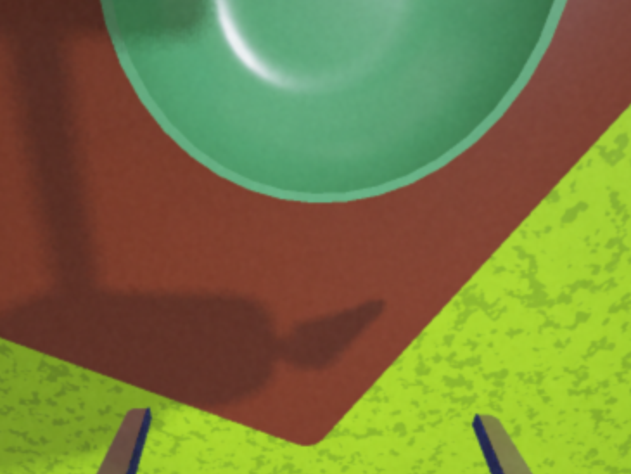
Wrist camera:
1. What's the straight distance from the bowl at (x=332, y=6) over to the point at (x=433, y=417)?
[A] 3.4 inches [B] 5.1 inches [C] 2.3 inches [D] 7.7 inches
D
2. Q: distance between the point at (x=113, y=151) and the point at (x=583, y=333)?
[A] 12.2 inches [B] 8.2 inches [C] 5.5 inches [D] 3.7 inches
B
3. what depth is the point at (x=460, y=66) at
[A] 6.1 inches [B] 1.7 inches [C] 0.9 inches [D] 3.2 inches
A
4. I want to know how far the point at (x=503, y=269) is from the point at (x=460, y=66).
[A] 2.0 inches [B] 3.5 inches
B
